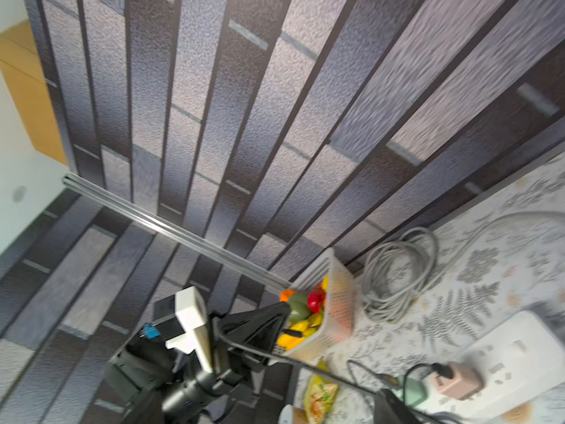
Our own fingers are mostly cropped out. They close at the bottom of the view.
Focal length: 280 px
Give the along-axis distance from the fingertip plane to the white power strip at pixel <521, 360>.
Close to 181 mm.

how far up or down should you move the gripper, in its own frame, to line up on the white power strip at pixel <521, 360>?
The gripper's vertical error to the white power strip at pixel <521, 360>, expressed in its own frame, is 173 mm down.

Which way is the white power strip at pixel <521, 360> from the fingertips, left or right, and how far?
For the white power strip at pixel <521, 360>: 305 mm to the right.

